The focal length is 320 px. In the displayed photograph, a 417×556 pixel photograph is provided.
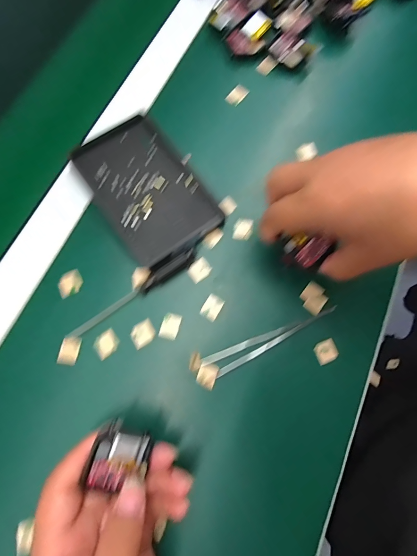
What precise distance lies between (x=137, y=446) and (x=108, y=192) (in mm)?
214

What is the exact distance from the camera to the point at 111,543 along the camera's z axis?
175 mm

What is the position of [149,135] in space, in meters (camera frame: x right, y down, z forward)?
(-0.057, -0.138, 0.306)

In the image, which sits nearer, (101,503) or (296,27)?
(101,503)

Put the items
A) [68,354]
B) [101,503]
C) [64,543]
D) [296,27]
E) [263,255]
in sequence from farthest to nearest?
[296,27], [263,255], [68,354], [101,503], [64,543]

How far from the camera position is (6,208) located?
406mm

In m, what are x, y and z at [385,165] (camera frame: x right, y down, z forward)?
(0.103, -0.066, 0.185)

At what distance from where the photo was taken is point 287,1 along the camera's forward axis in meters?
0.38

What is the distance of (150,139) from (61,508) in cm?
29.6

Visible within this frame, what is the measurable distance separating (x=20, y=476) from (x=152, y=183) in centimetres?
28.8

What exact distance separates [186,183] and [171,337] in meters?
0.14

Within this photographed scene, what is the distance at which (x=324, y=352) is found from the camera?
278mm

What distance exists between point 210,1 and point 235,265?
323mm

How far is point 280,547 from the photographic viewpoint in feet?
0.88

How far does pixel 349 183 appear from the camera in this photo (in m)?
0.19

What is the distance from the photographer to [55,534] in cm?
17.9

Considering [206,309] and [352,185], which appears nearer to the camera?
[352,185]

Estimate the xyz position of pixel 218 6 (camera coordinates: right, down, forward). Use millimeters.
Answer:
(11, -315, 366)

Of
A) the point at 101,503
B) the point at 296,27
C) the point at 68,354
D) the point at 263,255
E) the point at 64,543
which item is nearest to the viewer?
the point at 64,543

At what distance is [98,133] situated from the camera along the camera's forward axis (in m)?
0.32

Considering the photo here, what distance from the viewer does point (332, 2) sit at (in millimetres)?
369

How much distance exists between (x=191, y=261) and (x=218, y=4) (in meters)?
0.31

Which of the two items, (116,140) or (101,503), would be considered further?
(116,140)
